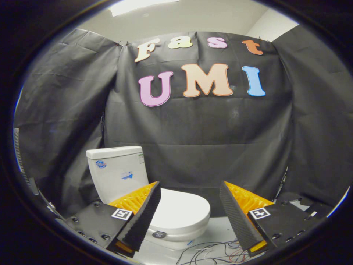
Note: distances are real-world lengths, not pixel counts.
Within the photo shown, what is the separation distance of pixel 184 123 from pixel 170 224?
27.02 inches

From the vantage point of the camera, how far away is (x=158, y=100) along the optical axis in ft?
2.79

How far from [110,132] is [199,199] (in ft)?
2.85

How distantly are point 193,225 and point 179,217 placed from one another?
0.07 metres

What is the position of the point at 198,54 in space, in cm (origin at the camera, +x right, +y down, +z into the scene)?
(14.9, -70.8, 74.9)

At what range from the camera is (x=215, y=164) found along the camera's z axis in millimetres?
791

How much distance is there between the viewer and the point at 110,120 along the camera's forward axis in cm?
91.1

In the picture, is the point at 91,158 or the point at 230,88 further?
the point at 230,88

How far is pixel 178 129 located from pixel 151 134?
0.684ft

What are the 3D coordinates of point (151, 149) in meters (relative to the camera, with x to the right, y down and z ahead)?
(-0.193, 0.146, 0.893)

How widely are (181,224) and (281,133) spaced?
907 mm

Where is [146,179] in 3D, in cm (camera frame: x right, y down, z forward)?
(-21.5, 35.5, 74.5)

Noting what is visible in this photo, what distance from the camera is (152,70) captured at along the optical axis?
86.3 centimetres

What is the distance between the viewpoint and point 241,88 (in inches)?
27.71

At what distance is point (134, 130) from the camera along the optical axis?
3.016ft

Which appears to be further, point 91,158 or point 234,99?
point 234,99

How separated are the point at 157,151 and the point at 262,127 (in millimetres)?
801

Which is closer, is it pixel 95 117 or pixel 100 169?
pixel 100 169

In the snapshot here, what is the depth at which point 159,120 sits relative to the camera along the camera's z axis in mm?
871

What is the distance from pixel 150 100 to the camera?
86.7 cm

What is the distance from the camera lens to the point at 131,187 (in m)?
0.63
